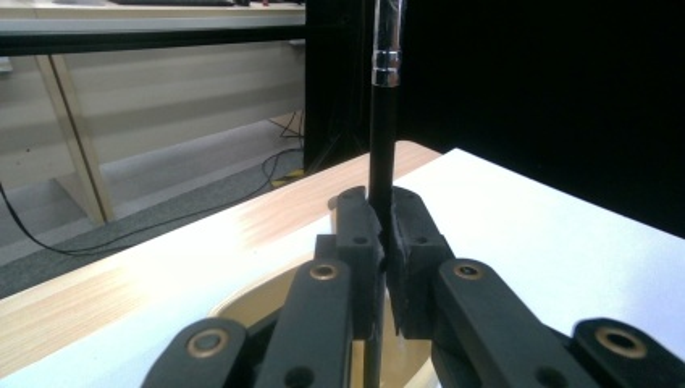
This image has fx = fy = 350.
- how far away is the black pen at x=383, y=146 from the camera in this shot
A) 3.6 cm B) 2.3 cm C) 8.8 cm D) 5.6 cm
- C) 8.8 cm
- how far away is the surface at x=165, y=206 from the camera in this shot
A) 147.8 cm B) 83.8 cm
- A) 147.8 cm
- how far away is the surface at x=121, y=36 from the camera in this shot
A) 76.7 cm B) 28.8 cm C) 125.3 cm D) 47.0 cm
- A) 76.7 cm
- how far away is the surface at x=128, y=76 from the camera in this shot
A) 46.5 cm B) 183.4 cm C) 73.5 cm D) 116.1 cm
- D) 116.1 cm
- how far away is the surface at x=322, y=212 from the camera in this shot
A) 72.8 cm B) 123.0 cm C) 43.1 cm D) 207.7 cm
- C) 43.1 cm
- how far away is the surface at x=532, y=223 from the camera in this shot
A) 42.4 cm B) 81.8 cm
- A) 42.4 cm
